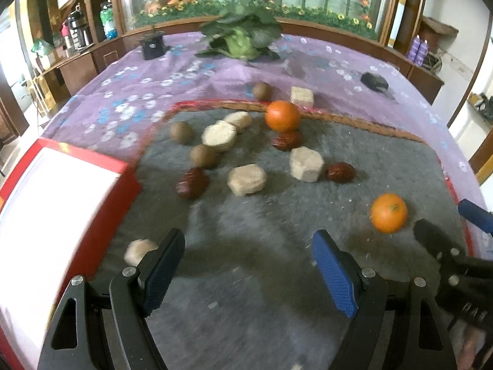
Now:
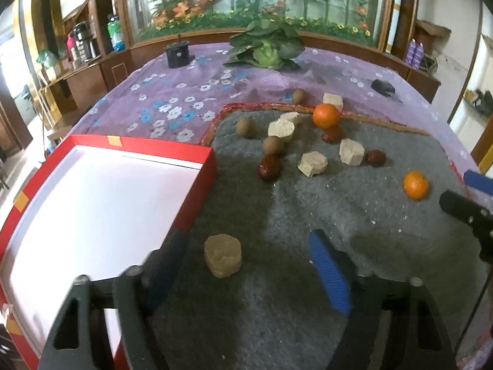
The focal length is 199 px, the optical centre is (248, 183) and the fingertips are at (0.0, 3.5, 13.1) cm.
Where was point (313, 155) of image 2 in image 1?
[247, 170]
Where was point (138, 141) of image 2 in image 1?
[78, 150]
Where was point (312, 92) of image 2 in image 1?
[279, 86]
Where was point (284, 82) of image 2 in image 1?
[245, 74]
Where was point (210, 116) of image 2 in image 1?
[158, 117]
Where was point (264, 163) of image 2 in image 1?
[186, 179]
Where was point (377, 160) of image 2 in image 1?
[342, 175]
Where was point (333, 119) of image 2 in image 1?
[288, 122]
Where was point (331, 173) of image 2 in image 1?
[272, 191]
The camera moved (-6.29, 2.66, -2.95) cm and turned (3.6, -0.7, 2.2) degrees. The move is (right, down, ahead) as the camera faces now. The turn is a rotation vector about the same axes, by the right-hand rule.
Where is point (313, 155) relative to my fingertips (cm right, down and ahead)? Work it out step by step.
Same point in image 1: (247, 170)
Lens distortion: small
With the camera's turn undone = (247, 170) rotated by (-3.6, 0.7, -2.2) degrees = (249, 183)
Disparity in x = 249 - 313 = -64 px
Pixels from centre = 249 - 248 = 1 px
Depth = (focal length · move right - pixels from centre · move ahead) / disparity = (199 · (-6.29) - 1 · (-2.95)) / (-64) = (-1251.71 - (-2.95)) / (-64) = -1248.76 / (-64) = 19.5 cm
Right of the camera ≈ 6.7 cm
Down from the camera ≈ -2.8 cm
From the fingertips = (right, down, depth) - fingertips = (6.7, -2.8, 19.5) - (0.0, 3.5, 13.1) = (6.7, -6.3, 6.4) cm
Would the fingertips close on that exact spot? no
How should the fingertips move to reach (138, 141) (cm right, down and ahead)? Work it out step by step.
Same point in image 1: (78, 150)
Lens distortion: too large to triangulate
Depth ≈ 18.7 cm
Right of the camera ≈ -11.8 cm
Down from the camera ≈ -4.4 cm
From the fingertips = (right, down, depth) - fingertips = (-11.8, -4.4, 18.7) - (0.0, 3.5, 13.1) = (-11.8, -7.9, 5.6) cm
Would the fingertips close on that exact spot? no
